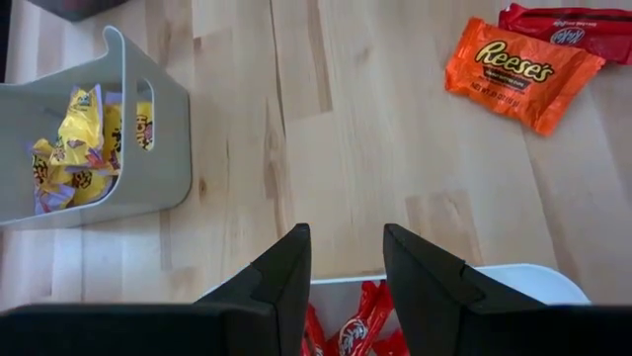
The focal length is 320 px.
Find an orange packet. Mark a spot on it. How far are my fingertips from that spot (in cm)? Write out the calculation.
Where the fingertips would meet: at (348, 236), depth ≈ 11.0 cm
Orange packet: at (520, 74), depth ≈ 20.8 cm
Ahead = object depth − fingertip depth = 20.8 − 11.0 = 9.8 cm
Right of the fingertips ≈ 12.3 cm
Down from the fingertips ≈ -8.9 cm
Distance = √(ahead² + right² + down²) = √(9.8² + 12.3² + (-8.9)²) = 18.1 cm
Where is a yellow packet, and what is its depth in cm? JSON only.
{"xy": [80, 133], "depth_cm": 26.7}
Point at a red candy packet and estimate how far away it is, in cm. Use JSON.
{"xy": [352, 340], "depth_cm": 20.4}
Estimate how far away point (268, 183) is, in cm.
26.9
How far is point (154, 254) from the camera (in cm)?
28.8
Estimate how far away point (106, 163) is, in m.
0.280
